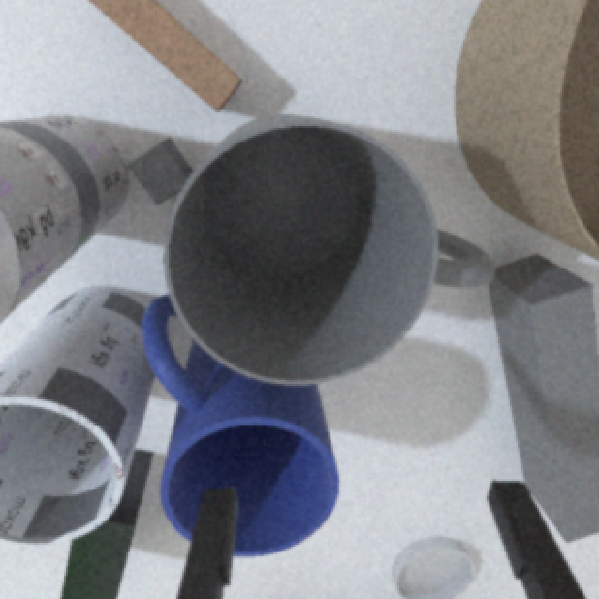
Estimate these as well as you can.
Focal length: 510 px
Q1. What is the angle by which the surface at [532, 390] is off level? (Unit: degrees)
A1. 90

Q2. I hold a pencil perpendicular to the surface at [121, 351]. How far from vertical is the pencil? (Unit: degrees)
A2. 89

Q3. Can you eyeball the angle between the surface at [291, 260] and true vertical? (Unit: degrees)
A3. 90

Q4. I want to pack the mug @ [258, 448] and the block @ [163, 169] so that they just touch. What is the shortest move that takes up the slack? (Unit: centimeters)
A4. 4.0

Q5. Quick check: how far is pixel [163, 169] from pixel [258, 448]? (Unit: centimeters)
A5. 14.6

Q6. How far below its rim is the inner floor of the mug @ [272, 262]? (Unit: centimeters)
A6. 10.4

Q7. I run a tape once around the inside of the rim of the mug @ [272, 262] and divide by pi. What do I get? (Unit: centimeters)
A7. 8.3

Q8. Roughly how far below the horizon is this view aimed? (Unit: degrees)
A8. 67

